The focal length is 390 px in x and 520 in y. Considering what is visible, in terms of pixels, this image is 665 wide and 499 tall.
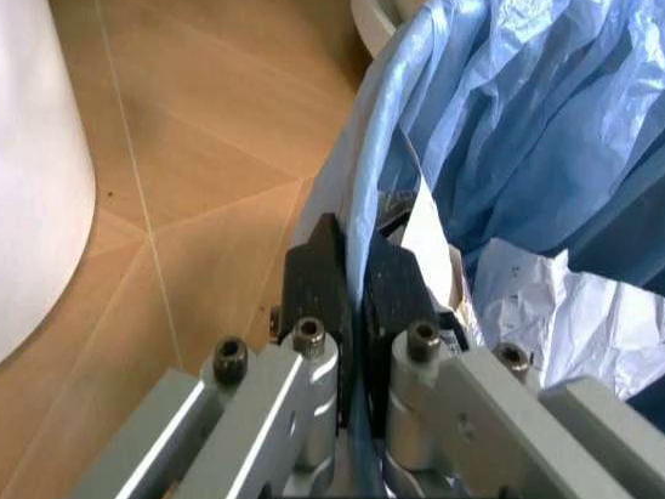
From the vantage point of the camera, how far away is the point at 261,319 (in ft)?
1.445

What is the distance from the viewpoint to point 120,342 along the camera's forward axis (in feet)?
1.289

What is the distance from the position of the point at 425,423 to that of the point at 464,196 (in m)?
0.148

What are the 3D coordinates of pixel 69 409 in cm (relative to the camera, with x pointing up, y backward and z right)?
(-11.3, -35.6, -24.7)

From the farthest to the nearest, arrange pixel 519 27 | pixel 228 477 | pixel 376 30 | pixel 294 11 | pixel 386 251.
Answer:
pixel 294 11, pixel 376 30, pixel 519 27, pixel 386 251, pixel 228 477

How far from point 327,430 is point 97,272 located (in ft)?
1.355

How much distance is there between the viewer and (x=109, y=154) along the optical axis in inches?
18.93

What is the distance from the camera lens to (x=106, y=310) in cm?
40.3

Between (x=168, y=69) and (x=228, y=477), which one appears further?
(x=168, y=69)

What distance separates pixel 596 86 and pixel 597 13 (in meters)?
0.029

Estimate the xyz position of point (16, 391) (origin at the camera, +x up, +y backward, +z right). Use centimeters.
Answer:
(-10.0, -35.0, -29.5)

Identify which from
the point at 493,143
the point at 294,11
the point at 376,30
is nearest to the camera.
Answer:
the point at 493,143

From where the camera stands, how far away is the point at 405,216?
15.2cm

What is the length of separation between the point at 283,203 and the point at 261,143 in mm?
82

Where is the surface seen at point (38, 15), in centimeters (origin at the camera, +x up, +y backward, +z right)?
(13.9, -29.2, -23.2)

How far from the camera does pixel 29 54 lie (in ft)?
0.906

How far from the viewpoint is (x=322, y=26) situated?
27.03 inches

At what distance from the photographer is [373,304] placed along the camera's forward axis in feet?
0.328

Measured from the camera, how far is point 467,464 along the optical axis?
0.255 ft

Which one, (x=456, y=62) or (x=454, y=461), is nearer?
(x=454, y=461)

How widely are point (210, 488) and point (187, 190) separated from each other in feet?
1.518

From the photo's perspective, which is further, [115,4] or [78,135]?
[115,4]
